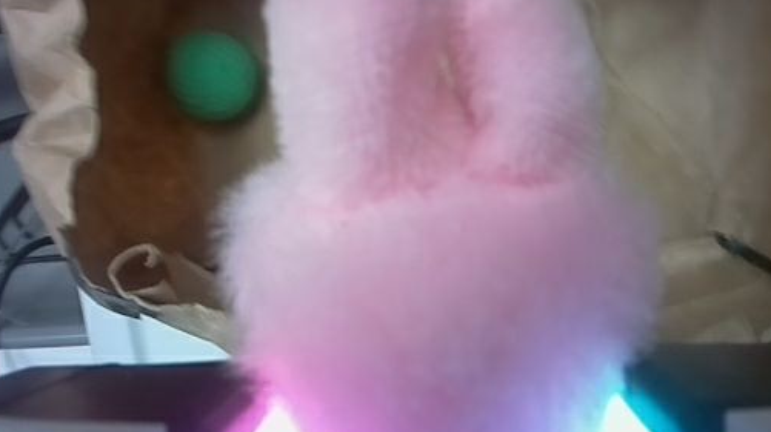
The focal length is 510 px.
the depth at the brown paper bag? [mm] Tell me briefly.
The camera sees the brown paper bag at a depth of 214 mm.
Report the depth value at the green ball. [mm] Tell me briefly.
Measured from the camera, the green ball is 224 mm away.
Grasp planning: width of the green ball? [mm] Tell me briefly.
The green ball measures 39 mm across.
